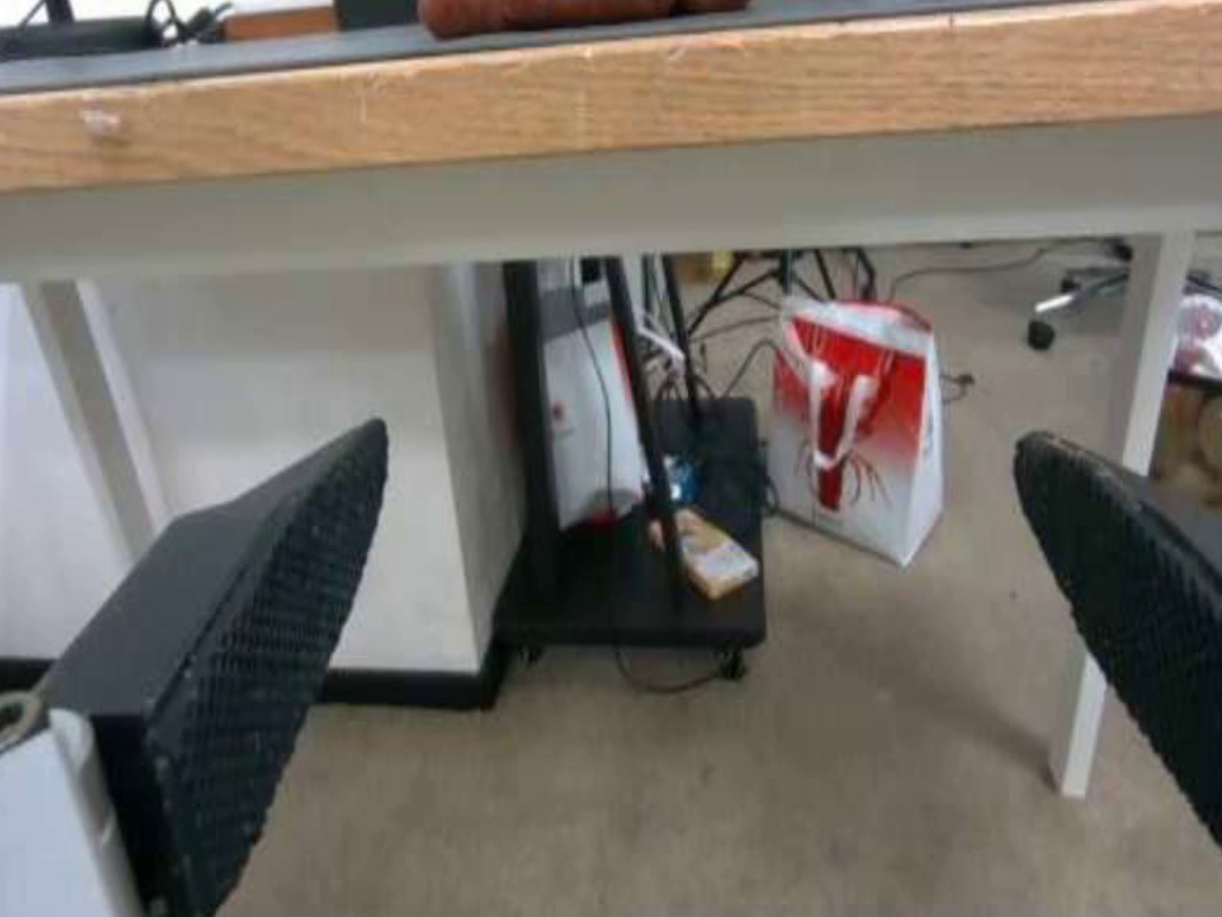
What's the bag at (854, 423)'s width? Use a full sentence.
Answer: In reality, the bag at (854, 423) is 1.0 ft wide.
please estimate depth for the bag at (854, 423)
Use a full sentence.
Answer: The z-distance from the camera to the bag at (854, 423) is 4.5 ft.
